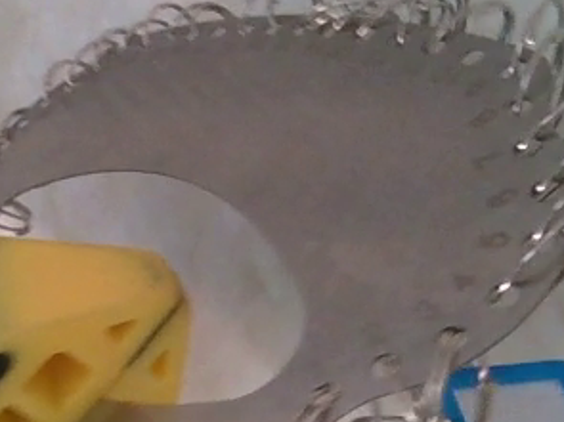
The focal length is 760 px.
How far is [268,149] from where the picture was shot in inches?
5.89

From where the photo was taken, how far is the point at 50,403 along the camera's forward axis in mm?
128

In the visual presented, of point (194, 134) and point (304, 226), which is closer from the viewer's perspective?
point (304, 226)

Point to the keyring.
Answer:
(364, 176)

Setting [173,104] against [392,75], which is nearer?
[392,75]

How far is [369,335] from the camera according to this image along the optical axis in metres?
0.115

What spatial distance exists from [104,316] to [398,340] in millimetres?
51

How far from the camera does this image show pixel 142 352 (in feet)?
0.452

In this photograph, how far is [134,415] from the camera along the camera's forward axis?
133mm

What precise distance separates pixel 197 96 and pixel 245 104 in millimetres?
16

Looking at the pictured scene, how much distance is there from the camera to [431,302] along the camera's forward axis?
0.372 ft

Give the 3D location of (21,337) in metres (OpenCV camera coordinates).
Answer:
(-0.043, 0.021, 0.120)

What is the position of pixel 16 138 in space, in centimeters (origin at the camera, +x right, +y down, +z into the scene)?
(-7.6, -2.1, 20.9)

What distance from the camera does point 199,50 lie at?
0.185 metres

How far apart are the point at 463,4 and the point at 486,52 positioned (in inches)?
2.27

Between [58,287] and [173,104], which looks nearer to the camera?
[58,287]

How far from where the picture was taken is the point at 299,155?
14.5cm
